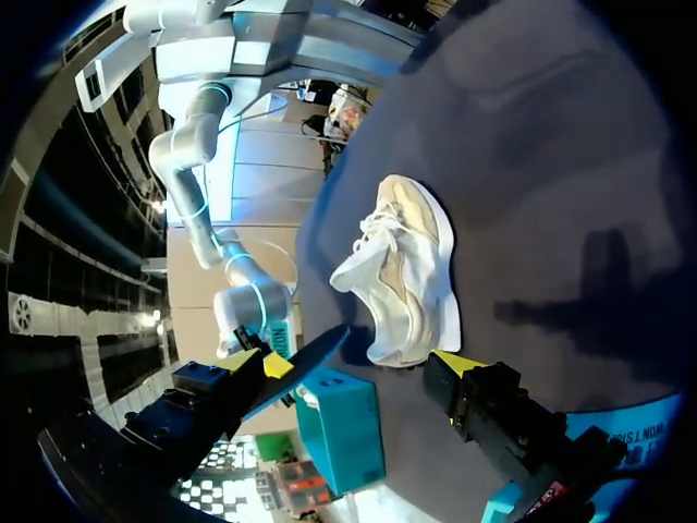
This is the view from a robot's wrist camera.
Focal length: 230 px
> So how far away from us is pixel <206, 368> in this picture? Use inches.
The camera is 2.8 in from pixel <206, 368>.
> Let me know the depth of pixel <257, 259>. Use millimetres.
Roughly 2215 mm from the viewpoint.
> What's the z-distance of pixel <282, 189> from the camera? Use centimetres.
247.1 cm or so.
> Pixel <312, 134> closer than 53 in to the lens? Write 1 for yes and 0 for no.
0
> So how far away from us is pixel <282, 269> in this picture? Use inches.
91.4 in from the camera.
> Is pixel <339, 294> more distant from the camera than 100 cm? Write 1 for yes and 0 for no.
0
